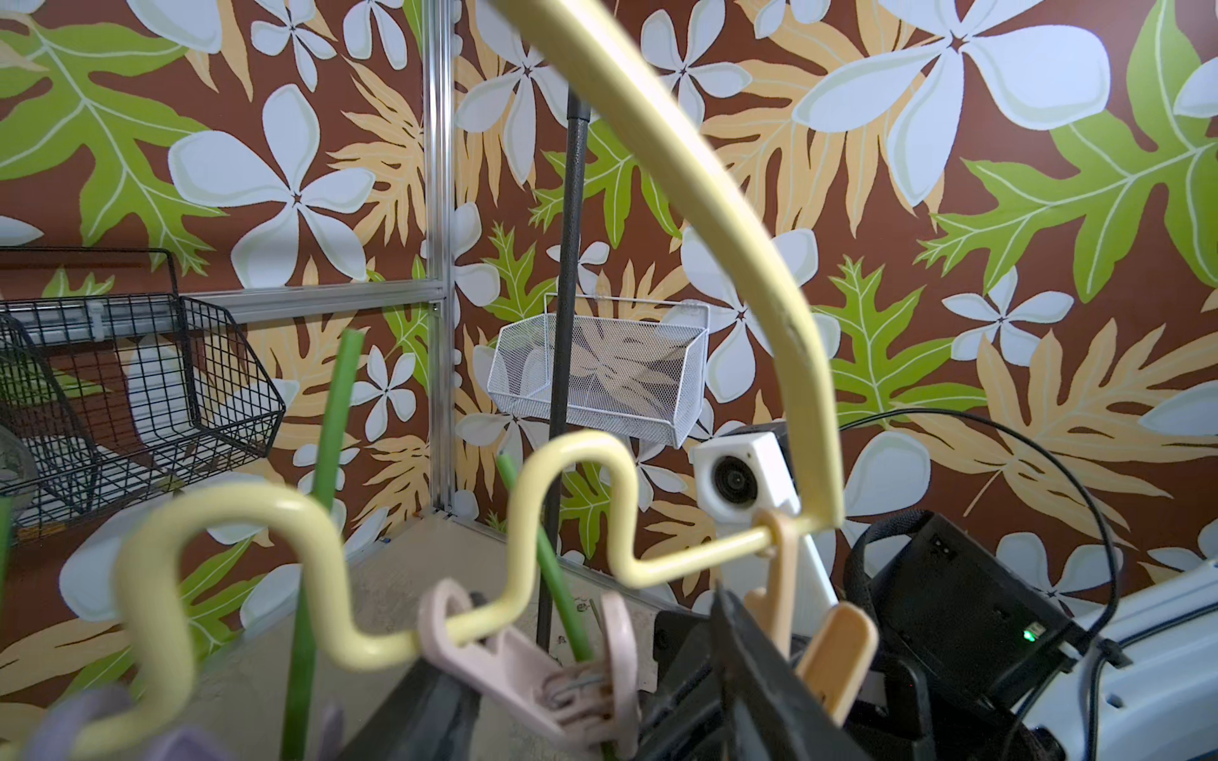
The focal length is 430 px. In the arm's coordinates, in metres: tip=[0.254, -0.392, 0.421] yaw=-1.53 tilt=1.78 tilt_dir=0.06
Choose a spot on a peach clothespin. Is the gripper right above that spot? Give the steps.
Peach clothespin: at (839, 654)
Spot straight below the gripper: (605, 615)
Error right in the image ≈ 0.062 m
Error up in the image ≈ 0.010 m, after correcting for the viewing angle (in raw pixels, the point is below the landing spot)
Image right, in the arm's axes = (cos(yaw), sin(yaw)) = (cos(-1.53), sin(-1.53)) = (0.041, -0.999)
Image up, in the arm's axes = (-sin(yaw), cos(yaw)) = (0.999, 0.041)
Move = error right × image right + error up × image up = 0.062 × (0.041, -0.999) + 0.010 × (0.999, 0.041) = (0.013, -0.062) m
New position = tip + move = (0.254, -0.392) + (0.013, -0.062) = (0.267, -0.454) m
Distance to move = √(0.013² + (-0.062)²) = 0.063 m
Lined up (within 0.02 m)? 0.063 ≥ 0.02, so no
